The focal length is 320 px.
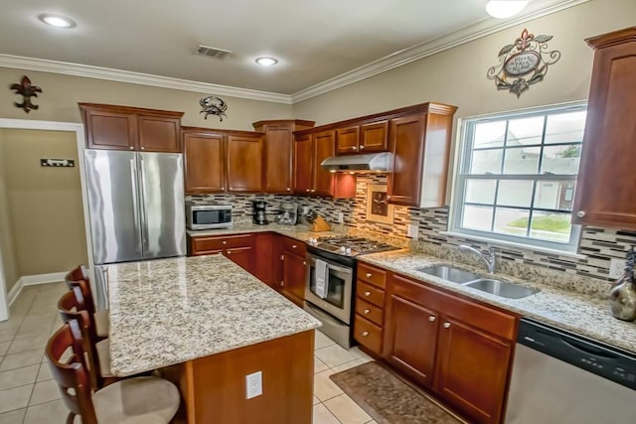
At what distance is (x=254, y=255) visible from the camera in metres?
4.20

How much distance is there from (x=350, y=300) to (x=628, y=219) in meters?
2.02

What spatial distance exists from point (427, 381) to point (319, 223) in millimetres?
2268

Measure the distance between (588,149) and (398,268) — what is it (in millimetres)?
1387

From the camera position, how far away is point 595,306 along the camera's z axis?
1.83 m

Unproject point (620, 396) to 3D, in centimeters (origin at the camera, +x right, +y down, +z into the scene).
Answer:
(135, 82, 144)

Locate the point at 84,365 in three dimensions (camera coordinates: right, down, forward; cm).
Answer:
(-91, 60, 126)

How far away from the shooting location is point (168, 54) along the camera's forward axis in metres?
3.21

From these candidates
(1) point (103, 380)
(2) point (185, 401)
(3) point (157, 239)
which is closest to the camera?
(2) point (185, 401)

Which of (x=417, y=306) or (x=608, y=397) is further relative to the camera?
(x=417, y=306)

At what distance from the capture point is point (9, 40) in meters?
2.90

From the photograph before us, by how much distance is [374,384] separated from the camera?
2525 mm

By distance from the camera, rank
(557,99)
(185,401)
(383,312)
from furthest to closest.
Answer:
1. (383,312)
2. (557,99)
3. (185,401)

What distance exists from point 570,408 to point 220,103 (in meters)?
4.60

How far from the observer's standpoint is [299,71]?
147 inches

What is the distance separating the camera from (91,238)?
3.46m

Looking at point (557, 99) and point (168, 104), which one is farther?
point (168, 104)

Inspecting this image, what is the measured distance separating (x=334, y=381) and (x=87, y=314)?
1.80m

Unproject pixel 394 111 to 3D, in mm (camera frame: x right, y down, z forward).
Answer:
(675, -891, 2867)

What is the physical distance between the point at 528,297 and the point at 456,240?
83cm

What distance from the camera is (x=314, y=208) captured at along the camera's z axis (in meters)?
4.61

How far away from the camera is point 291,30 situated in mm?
2660
